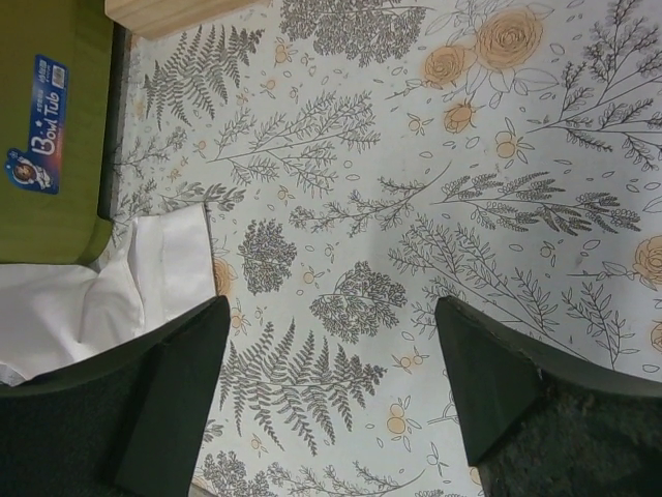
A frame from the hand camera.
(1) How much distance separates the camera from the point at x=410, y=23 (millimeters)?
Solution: 286mm.
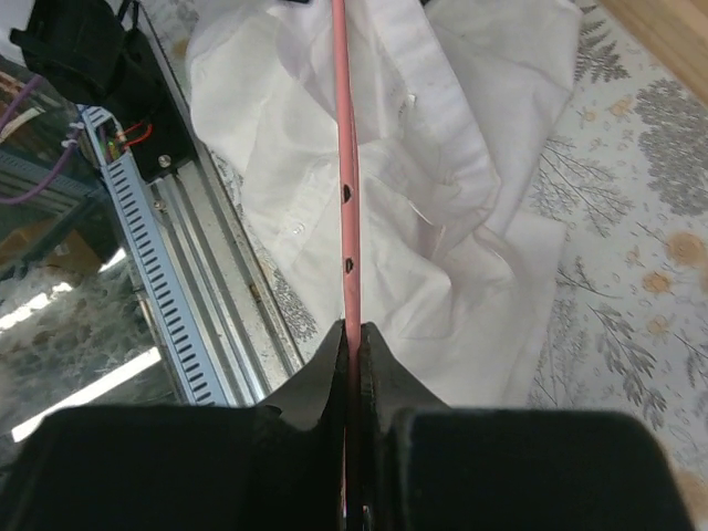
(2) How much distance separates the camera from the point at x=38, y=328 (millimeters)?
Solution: 507mm.
